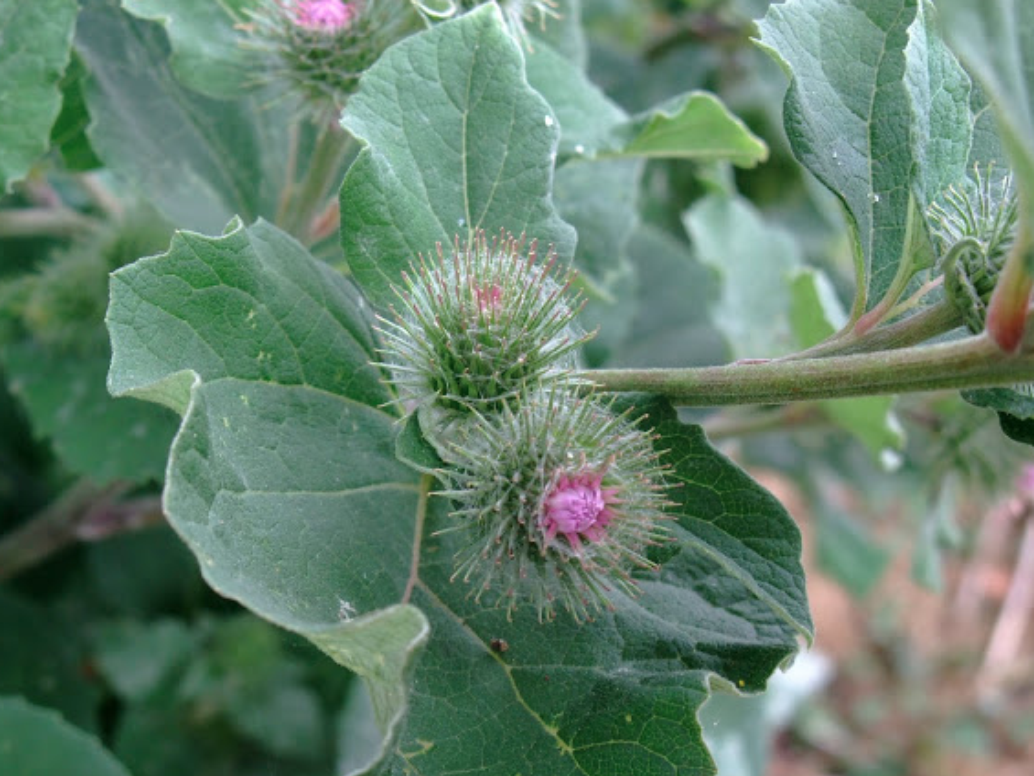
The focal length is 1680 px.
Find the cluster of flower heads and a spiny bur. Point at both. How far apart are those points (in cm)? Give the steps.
Cluster of flower heads: pixel (522, 431), depth ≈ 18.0 cm
Spiny bur: pixel (557, 504), depth ≈ 17.6 cm
Gap in the image plane ≈ 0.8 cm
Depth gap = 18.0 - 17.6 = 0.4 cm
Distance = √(gap in the image plane² + depth gap²) = √(0.8² + 0.4²) = 0.9 cm
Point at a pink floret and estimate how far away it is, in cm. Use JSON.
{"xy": [577, 509], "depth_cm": 17.5}
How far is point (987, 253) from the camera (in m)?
0.18
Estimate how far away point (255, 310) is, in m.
0.18
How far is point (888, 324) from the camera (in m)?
0.19
